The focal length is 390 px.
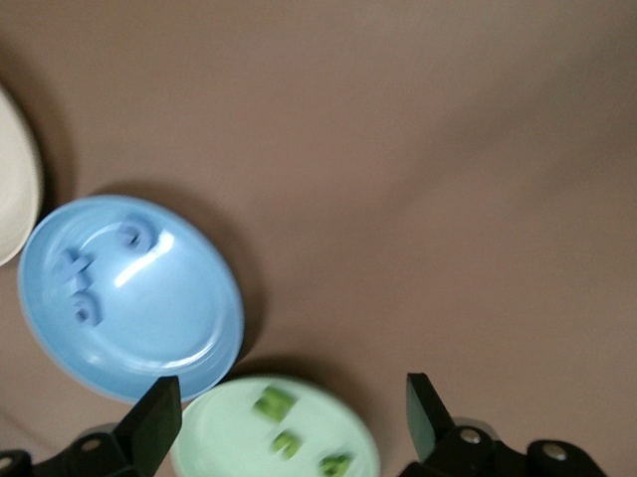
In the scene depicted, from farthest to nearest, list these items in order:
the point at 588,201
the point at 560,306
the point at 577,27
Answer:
the point at 560,306 → the point at 588,201 → the point at 577,27

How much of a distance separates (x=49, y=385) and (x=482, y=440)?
0.463m

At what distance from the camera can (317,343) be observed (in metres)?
0.350

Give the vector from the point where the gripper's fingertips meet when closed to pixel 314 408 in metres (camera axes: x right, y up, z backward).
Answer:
(0.005, -0.102, -0.203)

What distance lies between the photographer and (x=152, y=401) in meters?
0.125

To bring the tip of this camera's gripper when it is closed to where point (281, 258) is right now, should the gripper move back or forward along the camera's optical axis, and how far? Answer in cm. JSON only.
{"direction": "forward", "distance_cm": 16.1}

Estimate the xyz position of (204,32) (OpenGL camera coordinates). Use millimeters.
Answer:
(-82, 148, -271)

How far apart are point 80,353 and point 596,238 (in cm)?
46.5

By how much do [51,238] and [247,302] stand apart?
178 mm

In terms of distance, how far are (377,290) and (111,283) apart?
0.789 ft

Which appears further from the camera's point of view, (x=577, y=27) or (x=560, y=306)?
(x=560, y=306)

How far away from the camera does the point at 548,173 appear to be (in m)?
0.279

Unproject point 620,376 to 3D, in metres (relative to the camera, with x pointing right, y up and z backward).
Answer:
(0.258, -0.117, -0.328)

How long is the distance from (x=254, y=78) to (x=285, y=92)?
25mm

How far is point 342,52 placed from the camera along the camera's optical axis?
0.875 feet

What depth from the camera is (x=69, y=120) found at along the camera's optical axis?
0.997 feet

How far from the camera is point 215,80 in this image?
0.926ft

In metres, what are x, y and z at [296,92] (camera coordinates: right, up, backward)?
(-0.018, 0.107, -0.279)

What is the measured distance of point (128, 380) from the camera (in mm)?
373

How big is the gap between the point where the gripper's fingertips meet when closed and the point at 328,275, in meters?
0.165

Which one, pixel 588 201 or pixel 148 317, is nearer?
pixel 588 201

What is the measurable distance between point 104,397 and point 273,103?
0.352m

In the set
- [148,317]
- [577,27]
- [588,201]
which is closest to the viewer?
[577,27]

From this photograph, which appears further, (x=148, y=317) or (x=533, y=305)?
(x=148, y=317)

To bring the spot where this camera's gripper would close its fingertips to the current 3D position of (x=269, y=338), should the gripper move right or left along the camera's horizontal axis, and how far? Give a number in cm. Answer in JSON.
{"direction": "left", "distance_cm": 3.6}

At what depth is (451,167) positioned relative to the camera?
0.285 m

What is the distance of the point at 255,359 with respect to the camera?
1.191 feet
